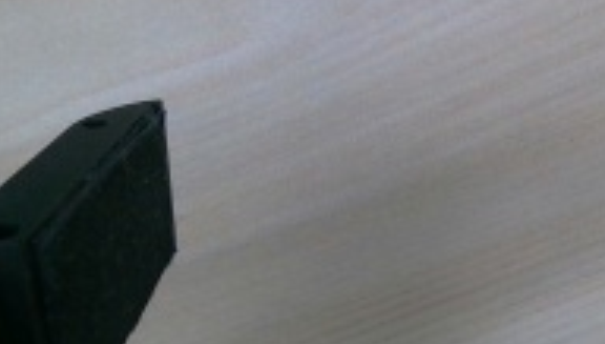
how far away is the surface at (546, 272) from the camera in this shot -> approximately 6.1 in
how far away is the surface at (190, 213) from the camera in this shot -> approximately 6.5 in
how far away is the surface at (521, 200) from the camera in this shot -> approximately 6.2 in
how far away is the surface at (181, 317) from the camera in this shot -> approximately 6.3 in
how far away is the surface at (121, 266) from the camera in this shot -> approximately 3.6 in
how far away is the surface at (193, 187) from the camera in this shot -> approximately 6.5 in
